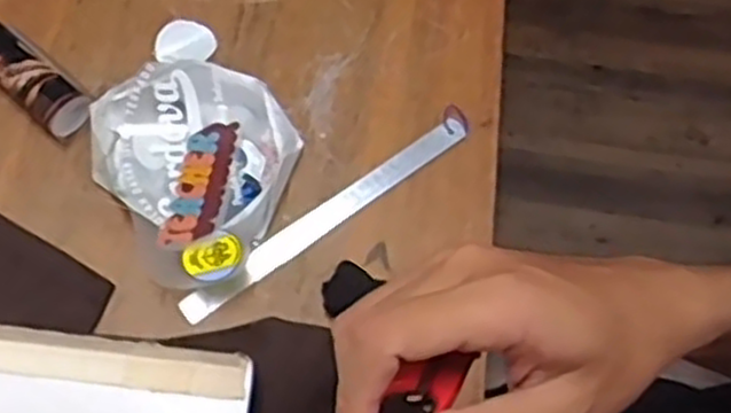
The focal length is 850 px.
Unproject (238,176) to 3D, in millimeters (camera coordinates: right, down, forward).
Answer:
(-123, -29, 819)

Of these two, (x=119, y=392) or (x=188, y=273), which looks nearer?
(x=119, y=392)

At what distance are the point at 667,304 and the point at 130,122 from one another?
63.8 centimetres

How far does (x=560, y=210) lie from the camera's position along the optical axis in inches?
67.45

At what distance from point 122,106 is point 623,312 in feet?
2.110

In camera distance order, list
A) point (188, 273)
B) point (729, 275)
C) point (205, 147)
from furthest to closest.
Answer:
1. point (205, 147)
2. point (188, 273)
3. point (729, 275)

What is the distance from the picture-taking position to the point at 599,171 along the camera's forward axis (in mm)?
1746

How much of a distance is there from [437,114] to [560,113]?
0.953m

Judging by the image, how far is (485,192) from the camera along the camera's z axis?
0.865 meters

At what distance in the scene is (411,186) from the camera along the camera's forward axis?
854 mm

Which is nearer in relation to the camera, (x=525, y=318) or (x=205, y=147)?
(x=525, y=318)

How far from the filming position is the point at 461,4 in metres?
0.935

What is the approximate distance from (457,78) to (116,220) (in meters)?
0.379

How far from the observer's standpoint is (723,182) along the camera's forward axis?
1762 mm

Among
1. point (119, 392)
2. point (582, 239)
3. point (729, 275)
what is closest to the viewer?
point (729, 275)

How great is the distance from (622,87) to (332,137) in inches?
43.98

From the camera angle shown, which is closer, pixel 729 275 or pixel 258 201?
pixel 729 275

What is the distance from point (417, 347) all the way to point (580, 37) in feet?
5.446

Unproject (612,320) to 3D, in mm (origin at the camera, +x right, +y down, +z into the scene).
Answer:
(82, 38, 284)

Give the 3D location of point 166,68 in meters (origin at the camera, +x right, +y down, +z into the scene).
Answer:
(-0.196, -0.136, 0.833)

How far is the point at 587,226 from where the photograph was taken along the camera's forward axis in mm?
1723

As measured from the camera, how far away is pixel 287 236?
0.828 meters

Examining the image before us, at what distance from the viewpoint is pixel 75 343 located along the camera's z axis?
2.032 feet
